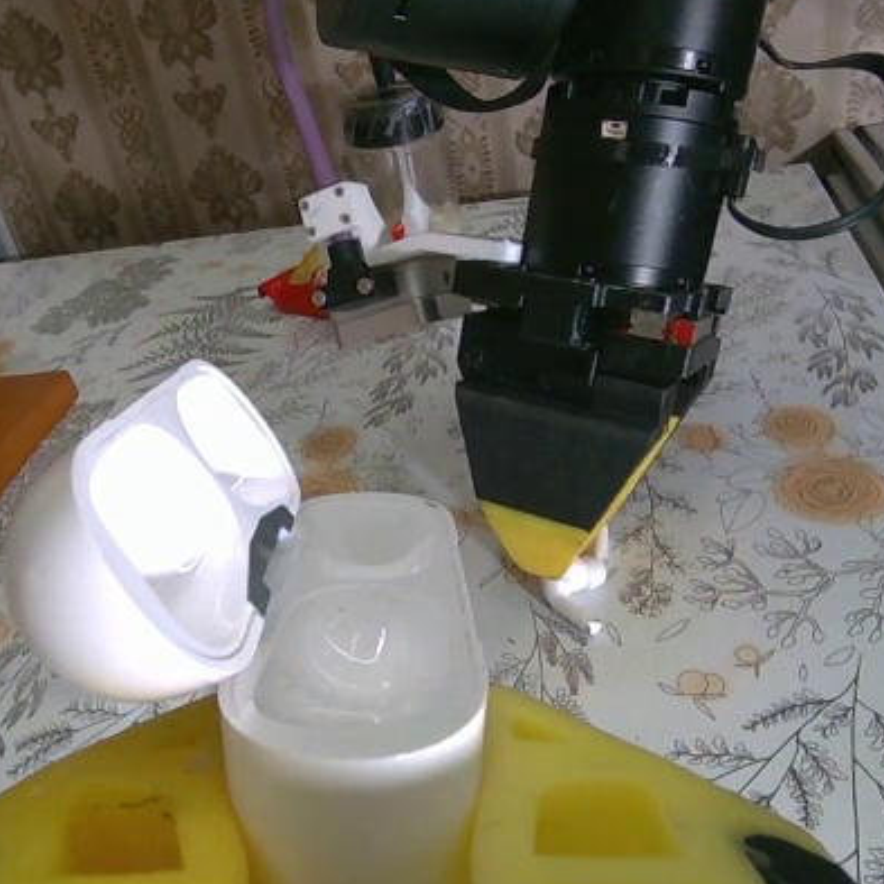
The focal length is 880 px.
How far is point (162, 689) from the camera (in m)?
0.064
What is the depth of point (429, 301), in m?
0.292
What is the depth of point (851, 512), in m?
0.307
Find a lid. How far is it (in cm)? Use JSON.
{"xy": [391, 117], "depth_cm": 51.1}
